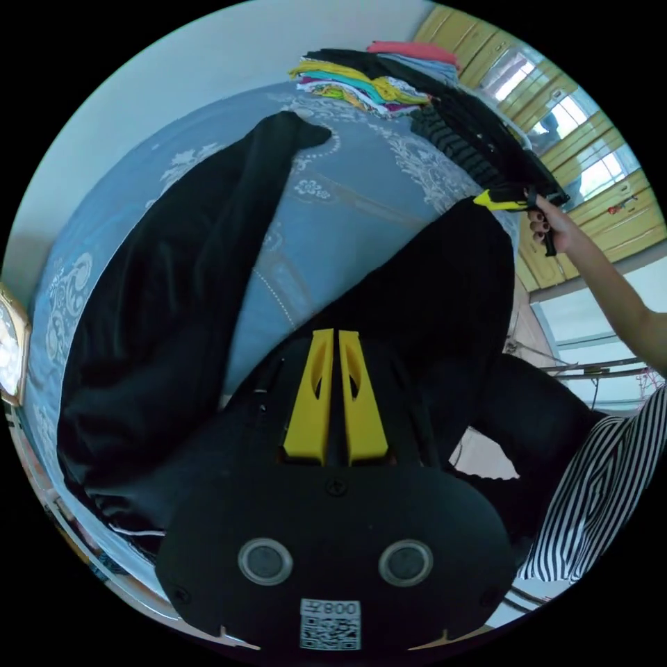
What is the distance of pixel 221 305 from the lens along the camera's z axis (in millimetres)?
201

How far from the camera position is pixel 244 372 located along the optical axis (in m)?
0.203

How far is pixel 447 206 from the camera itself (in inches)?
12.23

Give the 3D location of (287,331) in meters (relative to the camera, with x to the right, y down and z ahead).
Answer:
(-0.057, -0.011, 0.219)

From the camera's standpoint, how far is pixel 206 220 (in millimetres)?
207

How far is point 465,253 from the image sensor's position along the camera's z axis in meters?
0.279

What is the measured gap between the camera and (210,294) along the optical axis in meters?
0.199

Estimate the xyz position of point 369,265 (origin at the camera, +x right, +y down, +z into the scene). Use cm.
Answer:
(4.2, -10.2, 25.2)

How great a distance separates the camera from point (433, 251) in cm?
27.0

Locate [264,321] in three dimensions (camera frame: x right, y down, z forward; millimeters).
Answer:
(-85, -22, 216)

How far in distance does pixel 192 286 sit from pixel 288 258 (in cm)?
12.7

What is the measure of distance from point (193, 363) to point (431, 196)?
49.0 centimetres

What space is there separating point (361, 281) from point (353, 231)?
0.267 feet

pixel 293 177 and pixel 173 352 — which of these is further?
pixel 293 177

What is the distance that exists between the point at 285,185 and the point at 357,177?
0.422 ft

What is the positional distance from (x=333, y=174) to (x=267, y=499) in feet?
1.300

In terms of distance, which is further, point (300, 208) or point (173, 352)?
point (300, 208)

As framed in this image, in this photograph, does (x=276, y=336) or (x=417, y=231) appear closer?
(x=276, y=336)

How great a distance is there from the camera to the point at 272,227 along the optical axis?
0.230 metres

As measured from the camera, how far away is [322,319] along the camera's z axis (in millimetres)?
223

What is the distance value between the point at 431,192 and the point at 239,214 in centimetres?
36.5
